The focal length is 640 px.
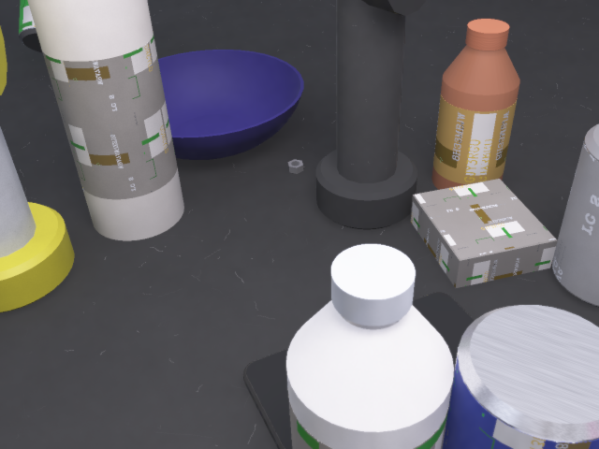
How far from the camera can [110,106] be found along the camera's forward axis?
1.440 ft

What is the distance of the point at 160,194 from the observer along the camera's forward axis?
0.497 metres

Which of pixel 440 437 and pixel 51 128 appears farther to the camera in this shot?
pixel 51 128

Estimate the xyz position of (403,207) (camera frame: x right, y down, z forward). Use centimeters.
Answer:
(8.2, -1.4, 50.4)

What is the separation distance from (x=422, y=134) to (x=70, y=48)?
0.342 metres

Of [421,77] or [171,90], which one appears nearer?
[171,90]

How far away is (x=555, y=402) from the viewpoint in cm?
22.8

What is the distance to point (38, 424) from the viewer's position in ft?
1.228

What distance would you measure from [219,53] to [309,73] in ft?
0.386

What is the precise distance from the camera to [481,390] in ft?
0.772

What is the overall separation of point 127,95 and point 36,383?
197 millimetres

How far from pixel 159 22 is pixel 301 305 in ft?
1.968

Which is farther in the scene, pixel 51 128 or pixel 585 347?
pixel 51 128

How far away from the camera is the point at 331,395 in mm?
237

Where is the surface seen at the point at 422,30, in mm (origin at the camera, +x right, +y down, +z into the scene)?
(161, -254, 840)

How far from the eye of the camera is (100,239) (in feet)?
1.677

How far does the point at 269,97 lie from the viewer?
2.157 feet
